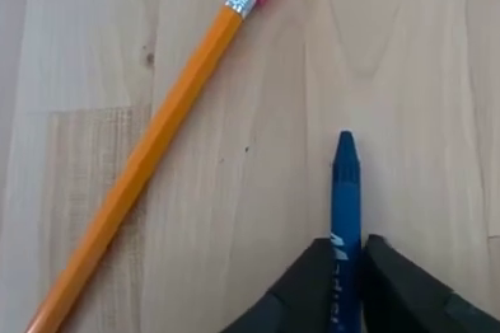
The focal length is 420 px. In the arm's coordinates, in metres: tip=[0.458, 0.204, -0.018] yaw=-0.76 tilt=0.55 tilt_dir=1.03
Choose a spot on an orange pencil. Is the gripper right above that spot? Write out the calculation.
Orange pencil: at (145, 167)
Where the gripper would land: (350, 262)
Gap right in the picture ≈ -0.050 m
Gap up in the picture ≈ 0.022 m
Picture right, in the arm's axes = (cos(yaw), sin(yaw)) = (cos(-0.76), sin(-0.76)) = (0.725, -0.689)
Picture up, in the arm's axes = (-sin(yaw), cos(yaw)) = (0.689, 0.725)
Move = gap right * picture right + gap up * picture up = -0.050 * (0.725, -0.689) + 0.022 * (0.689, 0.725) = (-0.021, 0.050) m
New position = tip + move = (0.458, 0.204) + (-0.021, 0.050) = (0.437, 0.254) m
Length of the move = sqrt((-0.021)^2 + 0.050^2) = 0.054 m
Lined up (within 0.02 m)? 0.054 >= 0.02, so no
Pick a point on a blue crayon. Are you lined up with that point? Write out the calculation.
Blue crayon: at (346, 200)
Where the gripper would land: (350, 262)
Gap right in the picture ≈ 0.000 m
Gap up in the picture ≈ 0.013 m
Picture right, in the arm's axes = (cos(yaw), sin(yaw)) = (cos(-0.76), sin(-0.76)) = (0.725, -0.689)
Picture up, in the arm's axes = (-sin(yaw), cos(yaw)) = (0.689, 0.725)
Move = gap right * picture right + gap up * picture up = 0.000 * (0.725, -0.689) + 0.013 * (0.689, 0.725) = (0.009, 0.009) m
New position = tip + move = (0.458, 0.204) + (0.009, 0.009) = (0.467, 0.213) m
Length of the move = sqrt(0.009^2 + 0.009^2) = 0.013 m
Lined up (within 0.02 m)? 0.013 < 0.02, so yes
